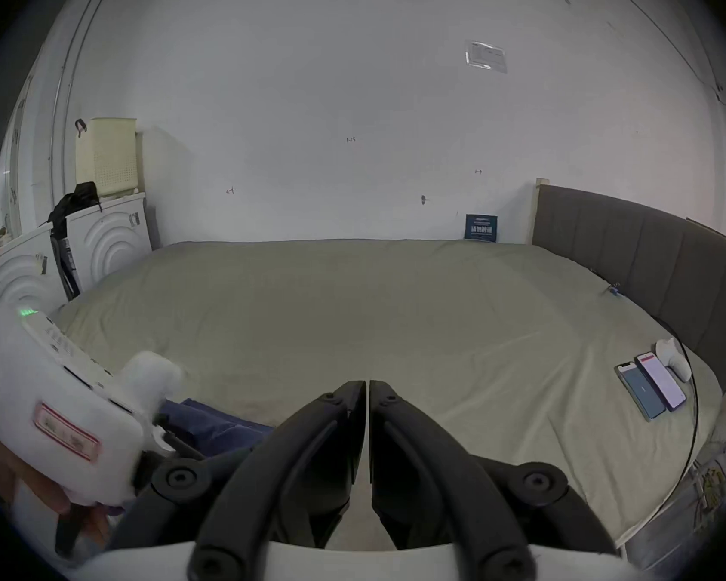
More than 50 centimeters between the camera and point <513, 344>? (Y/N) N
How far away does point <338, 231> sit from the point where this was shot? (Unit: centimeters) about 114.7 centimeters
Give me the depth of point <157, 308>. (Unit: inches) about 19.9 inches
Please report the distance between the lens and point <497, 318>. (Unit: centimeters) about 46.9 centimeters
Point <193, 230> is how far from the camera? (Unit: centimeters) about 116.7 centimeters
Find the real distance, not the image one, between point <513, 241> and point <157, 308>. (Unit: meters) about 1.510 meters
